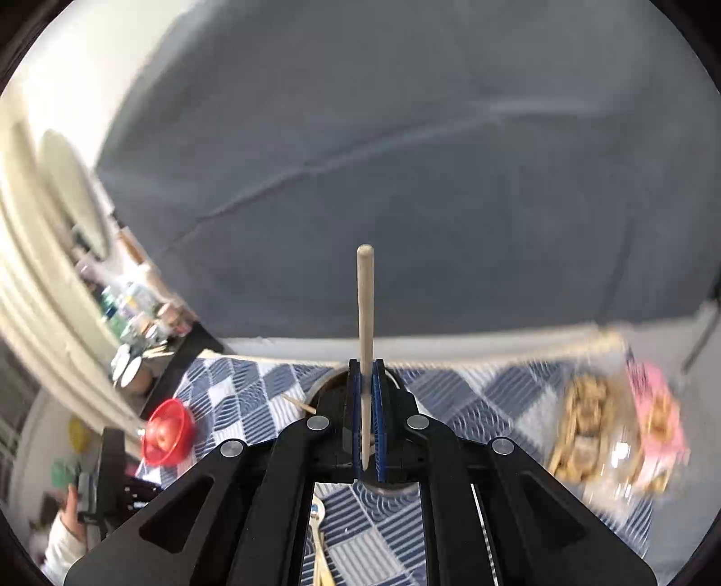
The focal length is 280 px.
Find the depth of the spot at pixel column 250, row 451.
6.5 cm
Which would the camera see as farther away: the dark sofa @ column 405, row 157 or the spot at pixel column 149, row 251?
the spot at pixel column 149, row 251
What distance separates the spot at pixel column 221, row 224 from the camera?
39.5 cm
I'm checking: the spot at pixel column 386, row 324 further than 18 cm from the camera? True or false?
true
Range to the spot at pixel column 147, row 157?
33.5 cm
